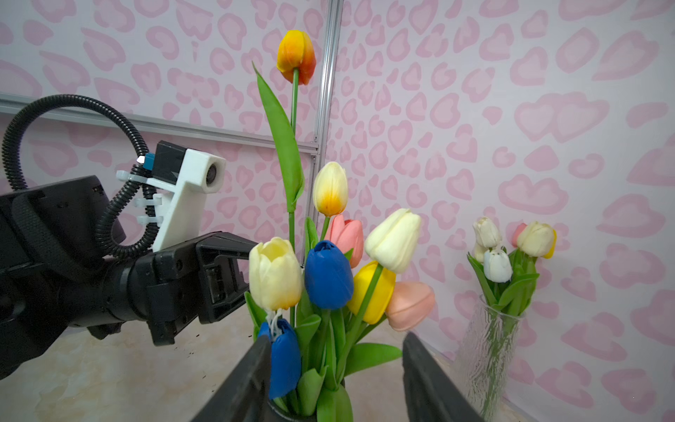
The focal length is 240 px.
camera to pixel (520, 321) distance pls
It's about 365 mm away.

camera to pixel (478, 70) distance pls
It's about 493 mm away.

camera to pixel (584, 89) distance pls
It's about 386 mm away.

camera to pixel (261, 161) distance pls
It's about 723 mm away.

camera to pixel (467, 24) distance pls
It's about 504 mm away.

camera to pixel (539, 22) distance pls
It's about 422 mm away.

